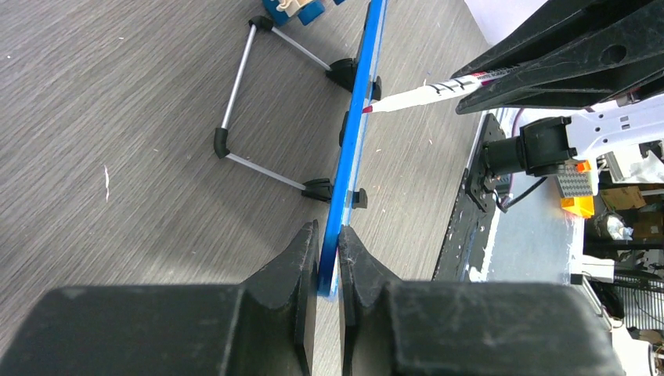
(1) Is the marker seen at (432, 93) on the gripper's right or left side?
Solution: right
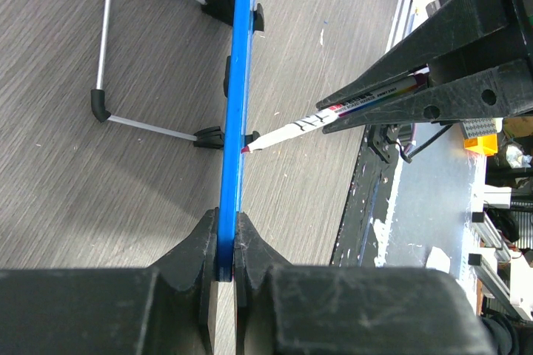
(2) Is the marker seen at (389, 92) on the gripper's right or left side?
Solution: right
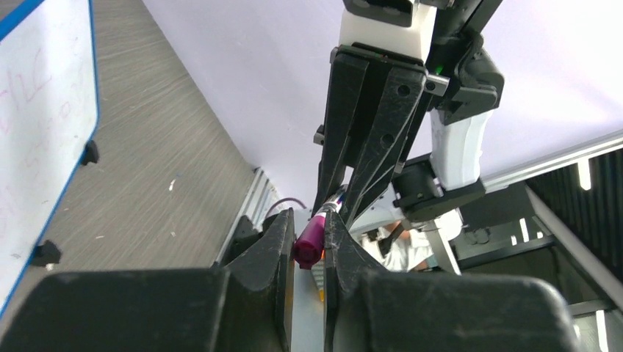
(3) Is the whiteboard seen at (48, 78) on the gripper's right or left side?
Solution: left
